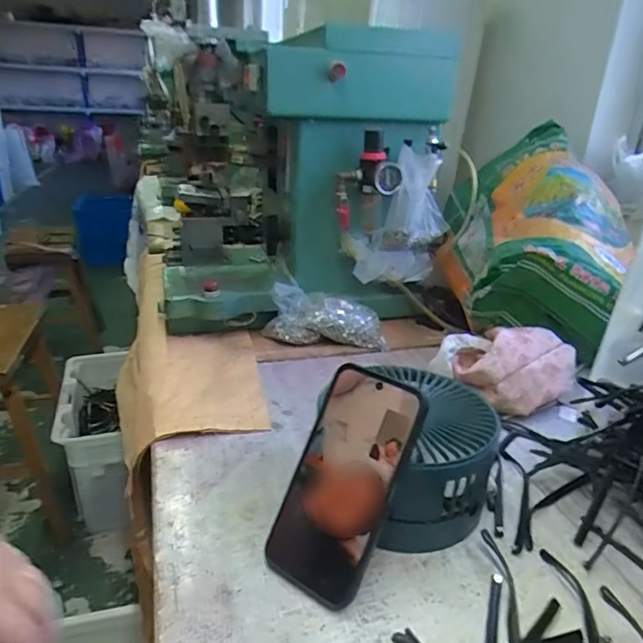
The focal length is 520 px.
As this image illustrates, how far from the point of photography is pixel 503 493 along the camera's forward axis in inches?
19.77

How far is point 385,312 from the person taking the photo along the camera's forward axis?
0.883 metres

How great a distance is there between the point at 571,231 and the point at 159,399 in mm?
572

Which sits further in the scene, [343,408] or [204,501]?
[204,501]

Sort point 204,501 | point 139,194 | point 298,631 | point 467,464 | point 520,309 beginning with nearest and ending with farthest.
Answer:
point 298,631, point 467,464, point 204,501, point 520,309, point 139,194

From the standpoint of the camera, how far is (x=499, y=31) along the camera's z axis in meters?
1.169

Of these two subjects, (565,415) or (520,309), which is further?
(520,309)

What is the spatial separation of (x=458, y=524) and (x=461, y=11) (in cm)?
108.1

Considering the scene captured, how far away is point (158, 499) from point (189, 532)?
52 mm

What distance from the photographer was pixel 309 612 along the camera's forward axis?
0.374 meters

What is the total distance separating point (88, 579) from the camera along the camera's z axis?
48.26 inches

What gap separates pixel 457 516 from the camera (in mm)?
430

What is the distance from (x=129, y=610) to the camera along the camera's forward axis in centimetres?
82.0

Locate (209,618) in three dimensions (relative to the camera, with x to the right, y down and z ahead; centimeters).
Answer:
(-7.9, 20.8, 36.6)

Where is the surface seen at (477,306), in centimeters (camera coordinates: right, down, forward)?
(21.9, -2.1, 72.9)

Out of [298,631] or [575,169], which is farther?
[575,169]

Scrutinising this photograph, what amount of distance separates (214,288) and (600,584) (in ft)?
1.824

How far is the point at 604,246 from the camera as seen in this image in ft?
2.306

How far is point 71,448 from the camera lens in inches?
48.36

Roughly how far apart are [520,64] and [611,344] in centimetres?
96.2

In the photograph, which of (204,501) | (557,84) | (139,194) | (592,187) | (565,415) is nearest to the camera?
(204,501)

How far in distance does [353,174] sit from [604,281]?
35.7 cm

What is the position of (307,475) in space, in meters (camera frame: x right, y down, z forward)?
(-0.011, 0.121, 0.411)
